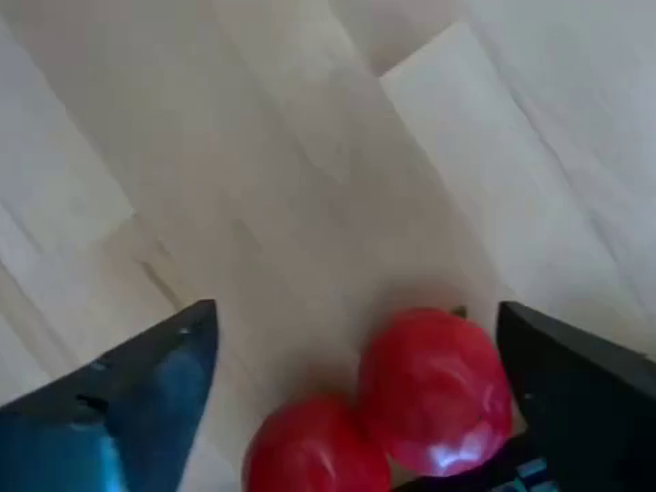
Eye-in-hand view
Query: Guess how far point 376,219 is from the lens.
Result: It's 215 millimeters away.
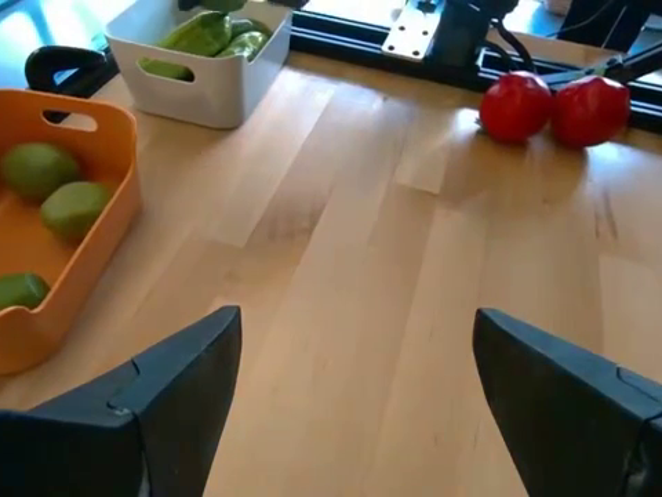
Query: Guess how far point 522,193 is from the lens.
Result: It's 419 millimeters away.
